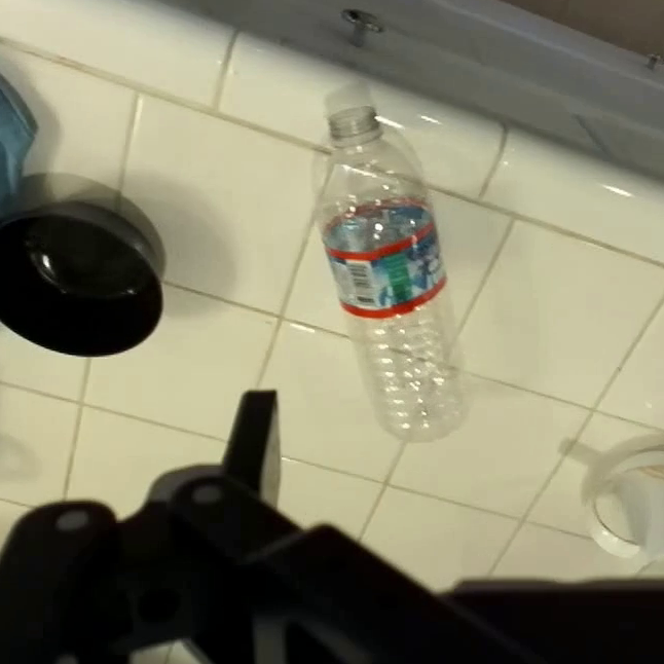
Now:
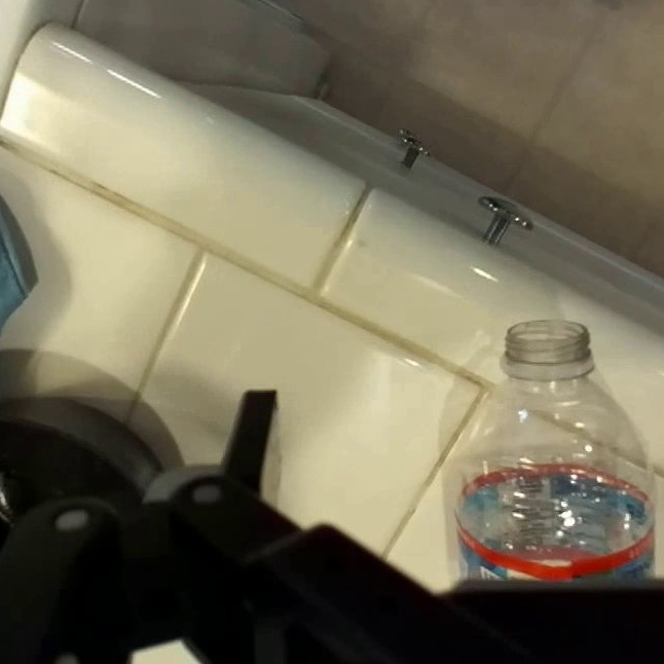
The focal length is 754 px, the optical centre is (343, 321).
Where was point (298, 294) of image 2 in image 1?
[205, 112]
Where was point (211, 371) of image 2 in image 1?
[162, 170]
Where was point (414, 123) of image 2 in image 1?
out of view
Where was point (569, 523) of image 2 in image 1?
[380, 229]
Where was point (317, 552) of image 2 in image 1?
on the gripper
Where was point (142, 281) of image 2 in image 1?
[104, 117]
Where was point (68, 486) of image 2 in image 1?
[88, 257]
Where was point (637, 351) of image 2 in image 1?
[426, 117]
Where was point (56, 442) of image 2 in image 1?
[74, 229]
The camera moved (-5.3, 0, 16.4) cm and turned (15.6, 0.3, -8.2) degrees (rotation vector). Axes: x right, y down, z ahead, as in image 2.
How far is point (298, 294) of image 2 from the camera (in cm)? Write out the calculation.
Same point in image 1: (205, 112)
Lens distortion: small
Corrected for the turn = (205, 112) rotated by (-15.6, -0.3, 8.2) degrees = (222, 305)
Disparity in x = 222 - 298 = -76 px
Pixels from centre = 222 - 343 = -121 px
Depth = (focal length * move right - pixels from centre * move ahead) / disparity = (754 * (-5.3) - (-121) * 16.4) / (-76) = (-3996.2 - (-1984.4)) / (-76) = -2011.8 / (-76) = 26.5 cm
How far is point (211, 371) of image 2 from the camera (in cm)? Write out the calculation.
Same point in image 1: (162, 170)
Lens distortion: small
Corrected for the turn = (162, 170) rotated by (-15.6, -0.3, 8.2) degrees = (170, 353)
Disparity in x = 170 - 211 = -41 px
Pixels from centre = 170 - 343 = -173 px
Depth = (focal length * move right - pixels from centre * move ahead) / disparity = (754 * (-5.3) - (-173) * 16.4) / (-41) = (-3996.2 - (-2837.2)) / (-41) = -1159 / (-41) = 28.3 cm
